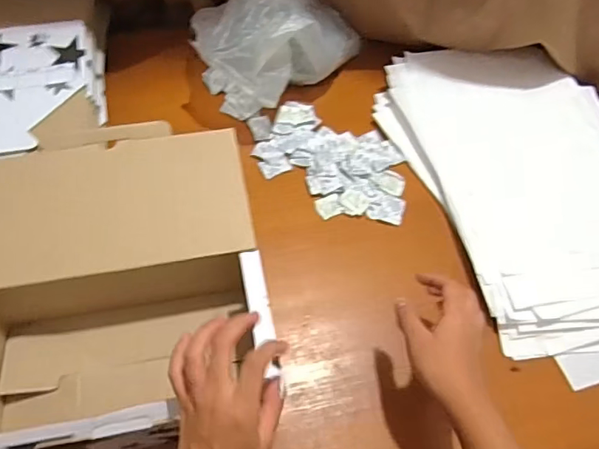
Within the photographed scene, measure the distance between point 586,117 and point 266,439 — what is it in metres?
0.62

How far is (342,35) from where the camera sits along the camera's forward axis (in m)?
0.76

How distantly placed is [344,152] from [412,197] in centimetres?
10.6

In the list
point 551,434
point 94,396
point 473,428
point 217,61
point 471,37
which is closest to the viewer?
point 473,428

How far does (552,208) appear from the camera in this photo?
0.67 m

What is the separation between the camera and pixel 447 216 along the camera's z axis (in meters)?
0.69

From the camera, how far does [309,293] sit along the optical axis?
634 millimetres

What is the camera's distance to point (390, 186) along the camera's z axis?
2.333 feet

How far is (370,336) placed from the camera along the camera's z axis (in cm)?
61.1

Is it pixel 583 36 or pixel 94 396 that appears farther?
pixel 583 36

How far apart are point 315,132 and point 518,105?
29.0cm

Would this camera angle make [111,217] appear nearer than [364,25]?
Yes

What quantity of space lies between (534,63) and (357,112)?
0.26 metres

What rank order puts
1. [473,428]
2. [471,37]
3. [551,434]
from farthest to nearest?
[471,37] → [551,434] → [473,428]

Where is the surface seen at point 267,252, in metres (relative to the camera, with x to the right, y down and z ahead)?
(-0.041, 0.034, 0.663)

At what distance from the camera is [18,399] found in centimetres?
53.8

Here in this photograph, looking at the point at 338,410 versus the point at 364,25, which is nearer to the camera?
the point at 338,410

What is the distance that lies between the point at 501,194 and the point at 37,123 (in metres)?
0.58

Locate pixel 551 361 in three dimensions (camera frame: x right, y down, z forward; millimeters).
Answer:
(271, 147, 620)

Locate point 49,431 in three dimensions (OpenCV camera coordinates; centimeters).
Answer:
(-20.9, 17.2, 43.4)

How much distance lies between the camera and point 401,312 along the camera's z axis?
524 mm

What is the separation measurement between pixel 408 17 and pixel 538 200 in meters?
0.30

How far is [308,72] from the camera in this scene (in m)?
0.74
